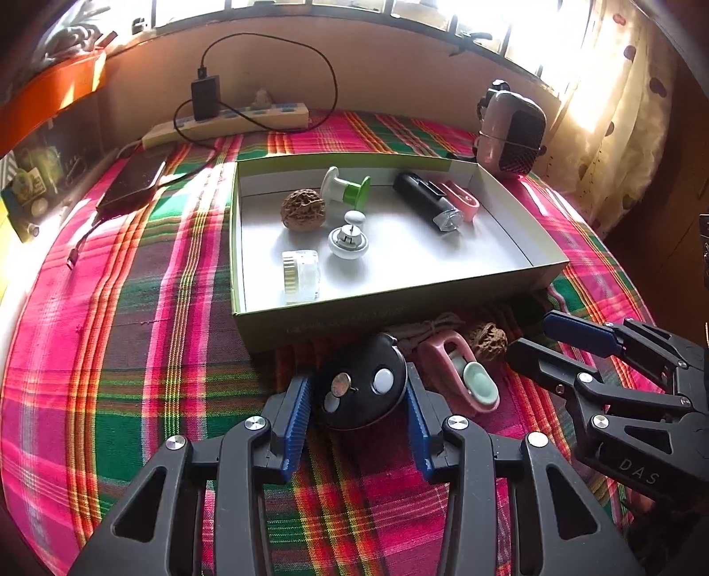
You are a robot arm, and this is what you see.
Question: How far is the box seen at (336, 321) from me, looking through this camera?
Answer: 126mm.

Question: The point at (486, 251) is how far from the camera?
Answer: 209mm.

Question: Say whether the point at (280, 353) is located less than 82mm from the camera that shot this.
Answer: No.

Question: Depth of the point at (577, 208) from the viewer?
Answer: 592mm.

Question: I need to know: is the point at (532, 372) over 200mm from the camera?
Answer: No.

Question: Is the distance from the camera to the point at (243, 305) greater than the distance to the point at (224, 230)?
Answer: No.

